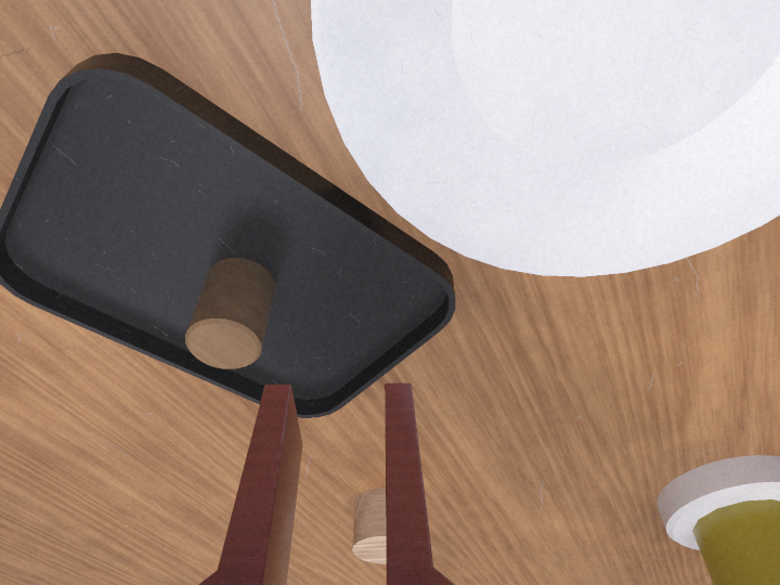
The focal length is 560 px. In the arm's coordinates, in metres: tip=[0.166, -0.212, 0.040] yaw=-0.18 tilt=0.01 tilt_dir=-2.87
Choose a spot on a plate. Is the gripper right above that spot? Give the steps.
Plate: at (561, 122)
Where the gripper would land: (360, 163)
Error right in the image ≈ 0.067 m
Error up in the image ≈ 0.017 m
Image right, in the arm's axes = (cos(yaw), sin(yaw)) = (cos(-0.18), sin(-0.18)) = (0.984, -0.179)
Image up, in the arm's axes = (-sin(yaw), cos(yaw)) = (0.179, 0.984)
Move = error right · image right + error up · image up = 0.067 · (0.984, -0.179) + 0.017 · (0.179, 0.984) = (0.069, 0.005) m
Goal = tip + move = (0.166, -0.212) + (0.069, 0.005) = (0.235, -0.207) m
Distance to move = √(0.069² + 0.005²) = 0.069 m
Lined up (within 0.02 m)? 0.069 ≥ 0.02, so no
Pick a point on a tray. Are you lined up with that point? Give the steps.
Tray: at (191, 203)
Where the gripper would land: (360, 163)
Error right in the image ≈ -0.063 m
Error up in the image ≈ -0.015 m
Image right, in the arm's axes = (cos(yaw), sin(yaw)) = (cos(-0.18), sin(-0.18)) = (0.984, -0.179)
Image up, in the arm's axes = (-sin(yaw), cos(yaw)) = (0.179, 0.984)
Move = error right · image right + error up · image up = -0.063 · (0.984, -0.179) + (-0.015) · (0.179, 0.984) = (-0.065, -0.003) m
Goal = tip + move = (0.166, -0.212) + (-0.065, -0.003) = (0.101, -0.215) m
Distance to move = √((-0.065)² + (-0.003)²) = 0.065 m
Lined up (within 0.02 m)? 0.065 ≥ 0.02, so no
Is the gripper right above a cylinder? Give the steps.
Cylinder: at (231, 314)
Where the gripper would land: (360, 163)
Error right in the image ≈ -0.047 m
Error up in the image ≈ -0.041 m
Image right, in the arm's axes = (cos(yaw), sin(yaw)) = (cos(-0.18), sin(-0.18)) = (0.984, -0.179)
Image up, in the arm's axes = (-sin(yaw), cos(yaw)) = (0.179, 0.984)
Move = error right · image right + error up · image up = -0.047 · (0.984, -0.179) + (-0.041) · (0.179, 0.984) = (-0.054, -0.032) m
Goal = tip + move = (0.166, -0.212) + (-0.054, -0.032) = (0.112, -0.244) m
Distance to move = √((-0.054)² + (-0.032)²) = 0.063 m
Lined up (within 0.02 m)? 0.063 ≥ 0.02, so no
